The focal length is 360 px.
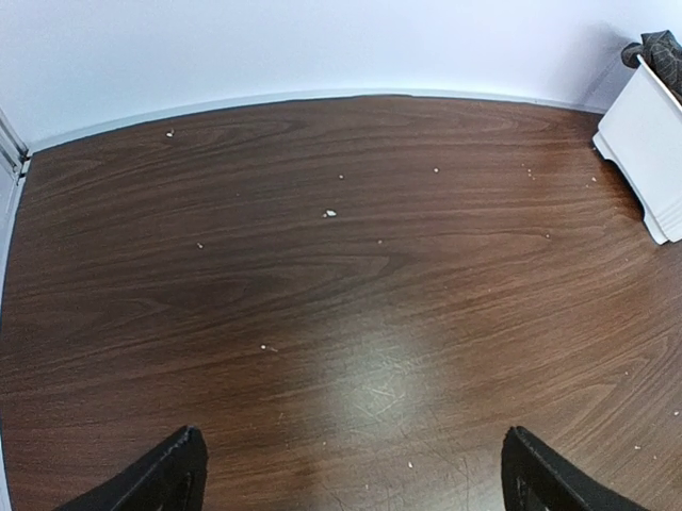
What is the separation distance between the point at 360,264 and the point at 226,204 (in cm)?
14.1

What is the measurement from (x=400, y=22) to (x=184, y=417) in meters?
0.475

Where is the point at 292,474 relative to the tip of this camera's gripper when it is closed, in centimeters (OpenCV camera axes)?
(-4.5, 10.5, 14.6)

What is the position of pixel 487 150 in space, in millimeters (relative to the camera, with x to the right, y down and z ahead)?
(177, -149, 422)

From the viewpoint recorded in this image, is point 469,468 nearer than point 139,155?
Yes

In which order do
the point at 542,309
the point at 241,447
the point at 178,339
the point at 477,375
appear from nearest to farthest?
the point at 241,447 < the point at 178,339 < the point at 477,375 < the point at 542,309

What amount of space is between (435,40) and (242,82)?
0.256 metres

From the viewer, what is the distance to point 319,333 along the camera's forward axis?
0.955 ft

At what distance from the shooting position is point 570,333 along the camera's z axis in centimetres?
32.8

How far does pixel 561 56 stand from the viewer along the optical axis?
0.450 m

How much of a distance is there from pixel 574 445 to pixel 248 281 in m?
0.351

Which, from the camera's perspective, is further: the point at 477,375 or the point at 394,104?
the point at 394,104

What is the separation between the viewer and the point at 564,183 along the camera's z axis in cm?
42.6

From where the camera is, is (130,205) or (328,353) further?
(130,205)

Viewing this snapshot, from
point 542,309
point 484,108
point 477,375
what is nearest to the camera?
point 477,375

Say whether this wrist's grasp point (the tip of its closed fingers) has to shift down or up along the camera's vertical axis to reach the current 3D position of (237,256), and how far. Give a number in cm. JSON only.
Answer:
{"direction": "up", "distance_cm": 6.2}

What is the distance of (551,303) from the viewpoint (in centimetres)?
34.0

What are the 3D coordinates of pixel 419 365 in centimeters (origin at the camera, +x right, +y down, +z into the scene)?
(5.9, 8.4, 29.2)

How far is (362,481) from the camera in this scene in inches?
9.61

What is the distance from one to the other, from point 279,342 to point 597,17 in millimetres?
642

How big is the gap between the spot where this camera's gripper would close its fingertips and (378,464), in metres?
0.191

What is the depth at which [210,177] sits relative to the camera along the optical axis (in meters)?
0.340

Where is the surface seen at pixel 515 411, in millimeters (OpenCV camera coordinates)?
(151, 132, 285)

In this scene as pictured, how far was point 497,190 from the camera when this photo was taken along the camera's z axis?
393 mm

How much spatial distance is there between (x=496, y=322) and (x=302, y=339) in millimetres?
181

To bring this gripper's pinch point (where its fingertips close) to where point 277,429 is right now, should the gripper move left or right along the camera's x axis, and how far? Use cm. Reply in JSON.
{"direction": "left", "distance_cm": 5.7}

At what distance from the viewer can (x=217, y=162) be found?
0.349 metres
